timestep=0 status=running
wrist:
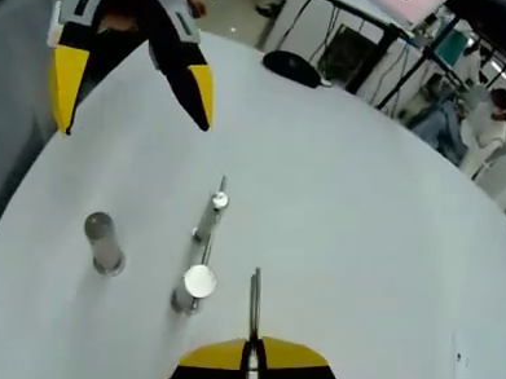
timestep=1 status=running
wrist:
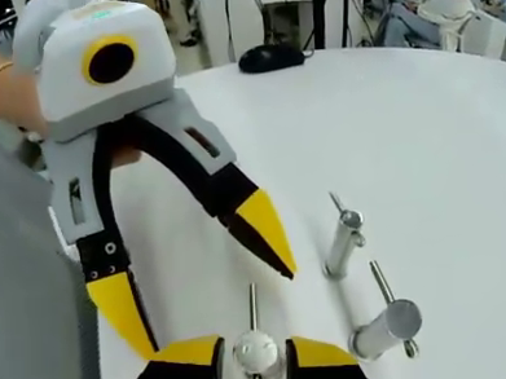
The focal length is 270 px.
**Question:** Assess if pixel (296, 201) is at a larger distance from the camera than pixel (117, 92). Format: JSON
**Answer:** {"estimate": true}

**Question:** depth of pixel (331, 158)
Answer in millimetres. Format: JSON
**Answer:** {"estimate_mm": 263}

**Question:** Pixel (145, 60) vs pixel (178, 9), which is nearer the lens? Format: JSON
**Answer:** {"estimate": "pixel (145, 60)"}

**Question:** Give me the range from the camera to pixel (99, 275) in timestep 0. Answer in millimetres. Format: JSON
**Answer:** {"estimate_mm": 182}

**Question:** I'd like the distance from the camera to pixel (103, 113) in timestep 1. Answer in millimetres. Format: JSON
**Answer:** {"estimate_mm": 125}

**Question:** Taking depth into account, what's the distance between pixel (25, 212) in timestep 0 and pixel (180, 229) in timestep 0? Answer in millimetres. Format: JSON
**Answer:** {"estimate_mm": 148}

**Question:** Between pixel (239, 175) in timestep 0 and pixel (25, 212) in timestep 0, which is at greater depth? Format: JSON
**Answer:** {"estimate": "pixel (239, 175) in timestep 0"}

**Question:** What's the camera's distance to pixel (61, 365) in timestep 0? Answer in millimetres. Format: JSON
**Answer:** {"estimate_mm": 131}

